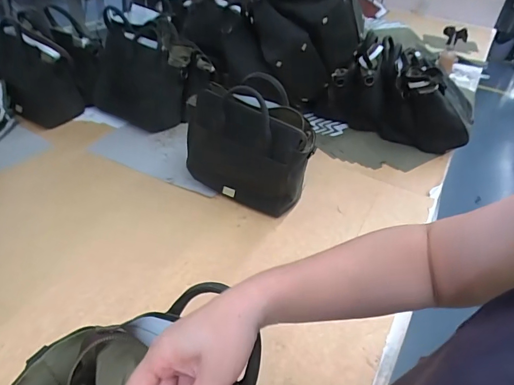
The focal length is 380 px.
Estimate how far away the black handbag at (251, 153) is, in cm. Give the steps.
Edges: (262, 72), (262, 212)
Real size ≈ 28.5 cm
Apparent size = 212 - 72 = 140 px
Depth = focal length * real size / apparent size = 380 * 28.5 / 140 = 77.4 cm
